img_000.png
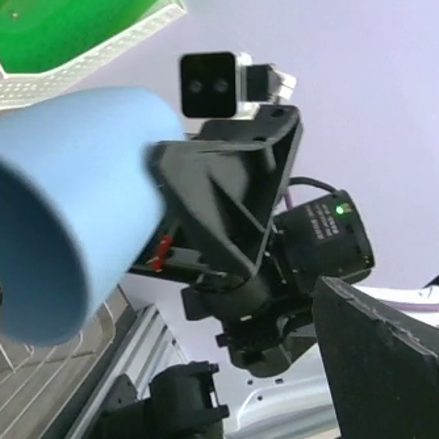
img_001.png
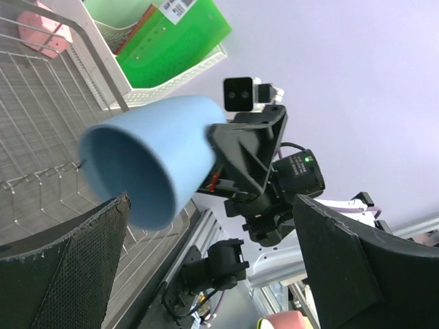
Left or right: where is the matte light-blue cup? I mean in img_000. left
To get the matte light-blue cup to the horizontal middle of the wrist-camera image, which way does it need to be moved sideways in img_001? right
